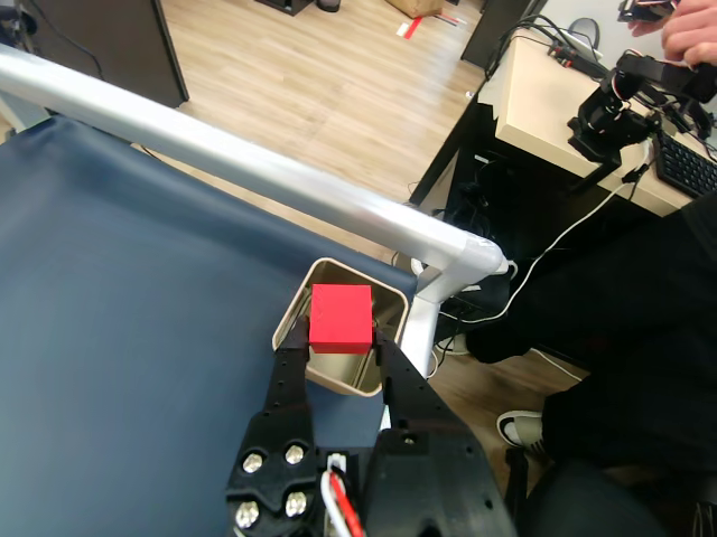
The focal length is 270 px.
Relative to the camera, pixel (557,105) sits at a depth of 50 cm.
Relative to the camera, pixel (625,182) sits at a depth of 45 cm.
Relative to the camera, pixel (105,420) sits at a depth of 20 cm.
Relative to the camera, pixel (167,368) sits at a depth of 22 cm.
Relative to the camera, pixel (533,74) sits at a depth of 53 cm.
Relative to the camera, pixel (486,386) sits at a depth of 103 cm.
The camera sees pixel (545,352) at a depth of 114 cm.
